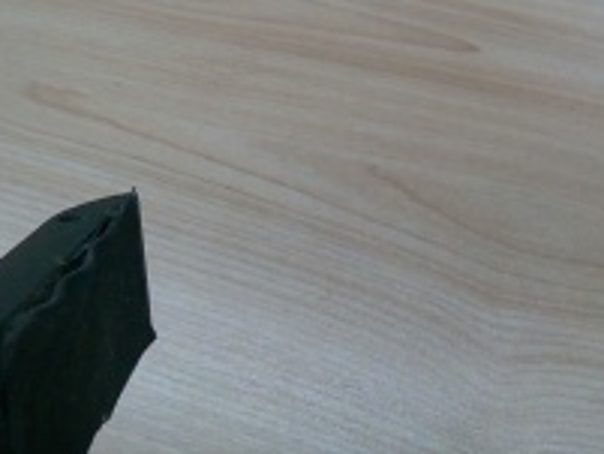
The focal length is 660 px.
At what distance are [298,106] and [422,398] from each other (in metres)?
0.10

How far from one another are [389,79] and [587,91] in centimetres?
6.9

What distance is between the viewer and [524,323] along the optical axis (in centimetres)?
18.3

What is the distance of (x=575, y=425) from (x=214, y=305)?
0.340ft

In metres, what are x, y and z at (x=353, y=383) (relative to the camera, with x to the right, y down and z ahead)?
(0.014, 0.042, 0.179)

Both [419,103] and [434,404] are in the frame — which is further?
[419,103]

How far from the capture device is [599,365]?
6.99 inches

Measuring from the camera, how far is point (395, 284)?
19.0 cm

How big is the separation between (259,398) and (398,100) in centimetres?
10.4

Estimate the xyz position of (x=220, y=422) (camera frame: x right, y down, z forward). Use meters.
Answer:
(-0.021, 0.051, 0.176)

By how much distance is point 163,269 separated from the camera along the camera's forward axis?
19.5 centimetres

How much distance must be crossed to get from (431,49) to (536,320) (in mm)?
100

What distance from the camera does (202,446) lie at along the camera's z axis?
0.17 metres

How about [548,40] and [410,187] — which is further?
[548,40]

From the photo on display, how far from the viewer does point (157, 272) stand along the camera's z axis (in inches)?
7.64

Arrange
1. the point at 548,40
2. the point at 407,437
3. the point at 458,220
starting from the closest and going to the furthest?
the point at 407,437, the point at 458,220, the point at 548,40

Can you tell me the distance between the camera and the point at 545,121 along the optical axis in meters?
0.21

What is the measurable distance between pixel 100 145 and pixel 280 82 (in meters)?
0.06

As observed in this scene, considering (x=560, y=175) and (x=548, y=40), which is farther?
(x=548, y=40)

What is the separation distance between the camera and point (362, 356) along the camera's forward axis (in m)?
0.18

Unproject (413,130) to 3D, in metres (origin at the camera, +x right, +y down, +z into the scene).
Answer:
(0.037, -0.032, 0.210)

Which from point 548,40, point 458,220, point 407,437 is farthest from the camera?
point 548,40

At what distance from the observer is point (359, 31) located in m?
0.23
